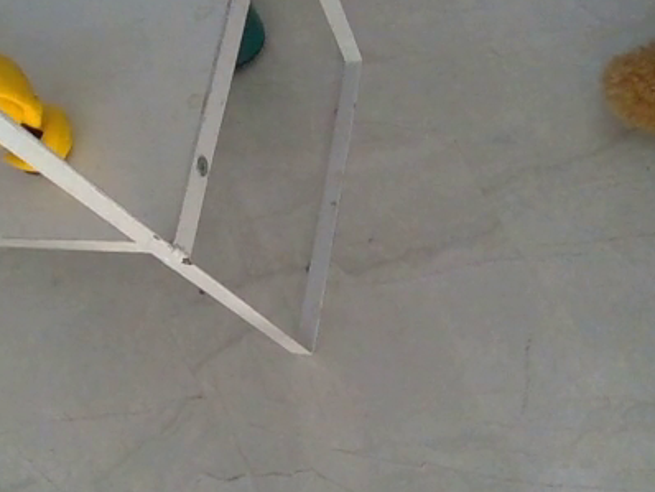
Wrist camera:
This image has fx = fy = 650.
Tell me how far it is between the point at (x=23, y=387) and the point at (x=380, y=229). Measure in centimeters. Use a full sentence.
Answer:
Going straight from the point at (x=23, y=387) to the point at (x=380, y=229) covers 26.7 cm.
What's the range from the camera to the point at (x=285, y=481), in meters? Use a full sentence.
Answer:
The point at (x=285, y=481) sits 0.351 m from the camera.
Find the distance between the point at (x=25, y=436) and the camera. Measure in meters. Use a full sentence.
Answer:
Measured from the camera, the point at (x=25, y=436) is 0.408 m away.
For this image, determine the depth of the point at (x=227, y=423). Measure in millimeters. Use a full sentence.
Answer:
The point at (x=227, y=423) lies at roughly 373 mm from the camera.
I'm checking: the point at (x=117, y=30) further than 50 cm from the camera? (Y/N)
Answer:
N
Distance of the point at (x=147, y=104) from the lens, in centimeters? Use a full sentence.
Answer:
Relative to the camera, the point at (x=147, y=104) sits at a depth of 26.3 cm.
